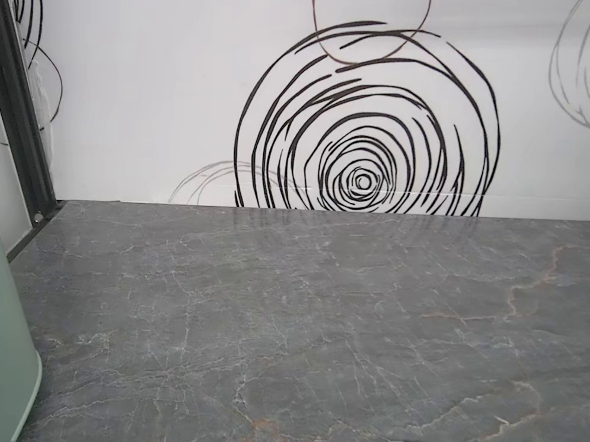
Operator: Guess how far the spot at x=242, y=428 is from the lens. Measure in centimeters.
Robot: Approximately 24.5 centimeters.
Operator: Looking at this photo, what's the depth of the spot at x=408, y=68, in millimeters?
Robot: About 495 millimeters.
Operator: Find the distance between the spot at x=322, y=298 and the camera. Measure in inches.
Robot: Looks like 14.3 inches.
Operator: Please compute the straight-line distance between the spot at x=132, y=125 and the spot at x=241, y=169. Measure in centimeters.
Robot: Close to 15.5 centimeters.
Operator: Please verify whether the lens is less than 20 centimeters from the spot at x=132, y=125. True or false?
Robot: False
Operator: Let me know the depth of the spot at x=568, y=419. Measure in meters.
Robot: 0.289 meters or so.
